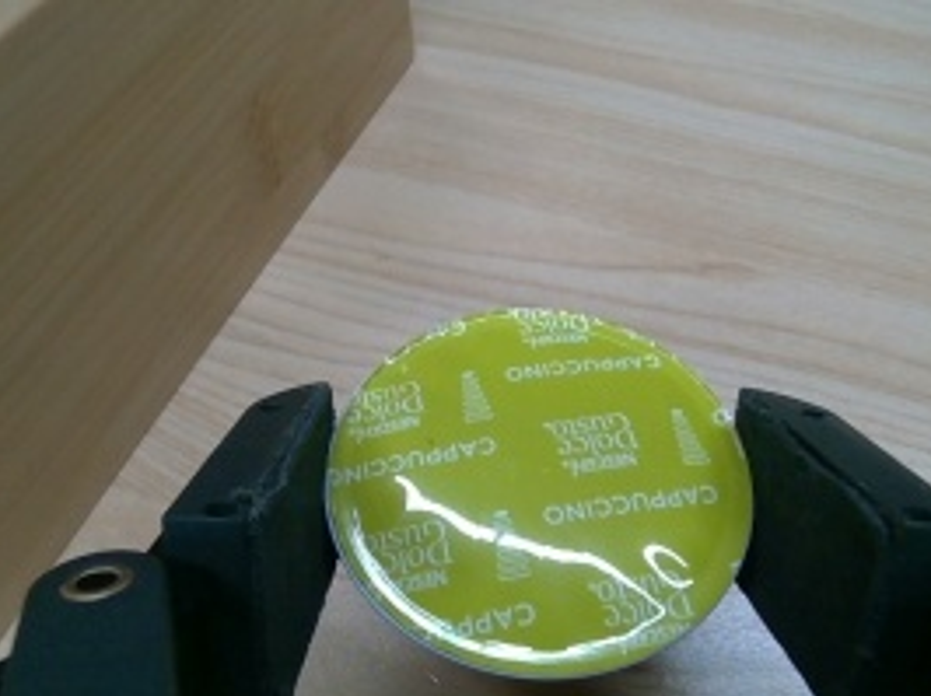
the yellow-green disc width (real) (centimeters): 4.8
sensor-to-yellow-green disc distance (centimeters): 8.6
